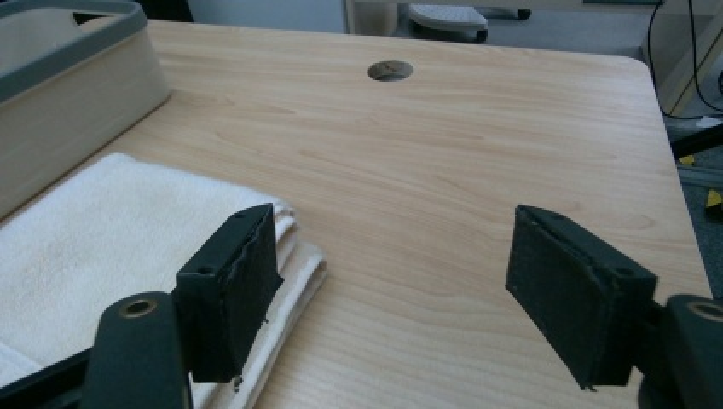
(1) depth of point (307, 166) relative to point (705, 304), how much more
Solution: 238 mm, approximately.
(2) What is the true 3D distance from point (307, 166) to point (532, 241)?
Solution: Looks like 232 mm.
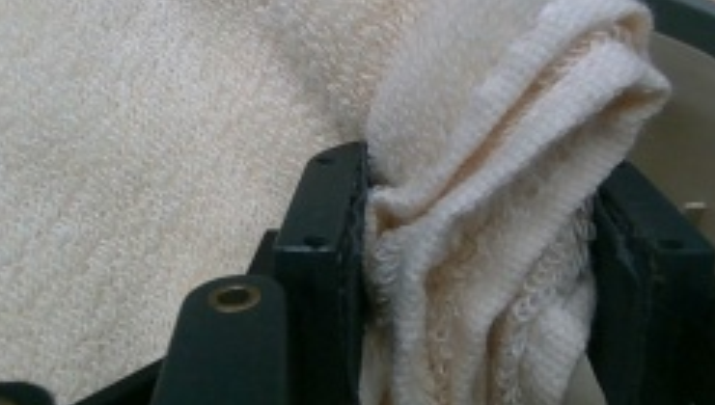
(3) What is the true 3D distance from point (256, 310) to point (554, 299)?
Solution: Looks like 39 mm.
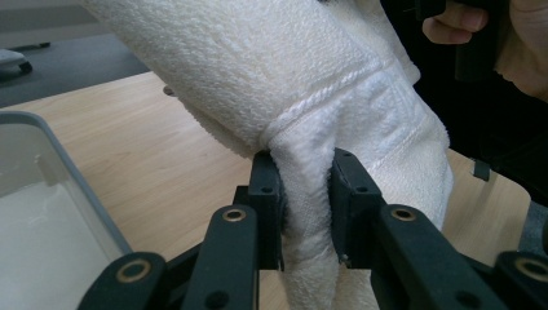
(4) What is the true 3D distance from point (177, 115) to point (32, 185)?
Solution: Looks like 196 mm.
